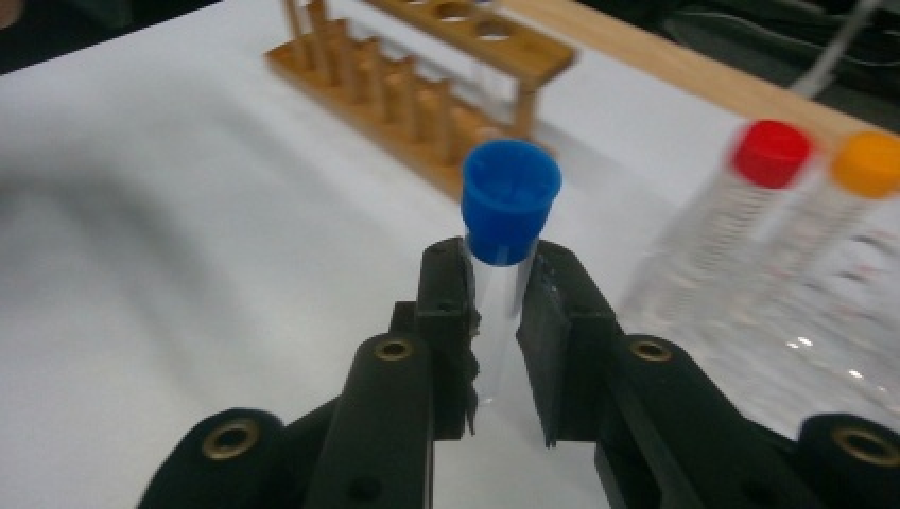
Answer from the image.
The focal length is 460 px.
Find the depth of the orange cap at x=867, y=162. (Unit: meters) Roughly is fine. Its depth is about 0.14 m.
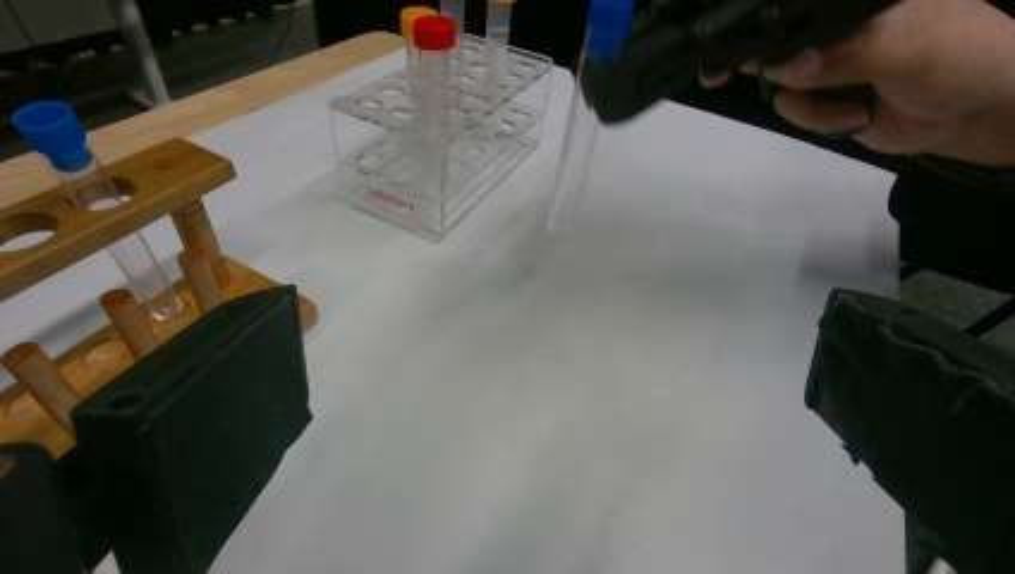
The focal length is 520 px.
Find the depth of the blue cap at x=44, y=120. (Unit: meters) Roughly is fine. Its depth is about 0.17 m.
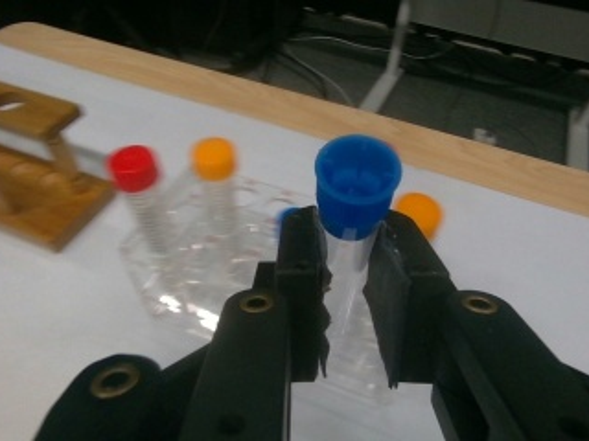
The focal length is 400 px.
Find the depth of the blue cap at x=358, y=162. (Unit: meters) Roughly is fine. Its depth is about 0.08 m.
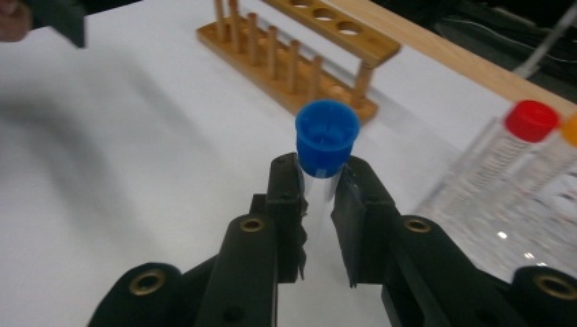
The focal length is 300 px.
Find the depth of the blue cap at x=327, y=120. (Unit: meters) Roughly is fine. Its depth is about 0.08 m.
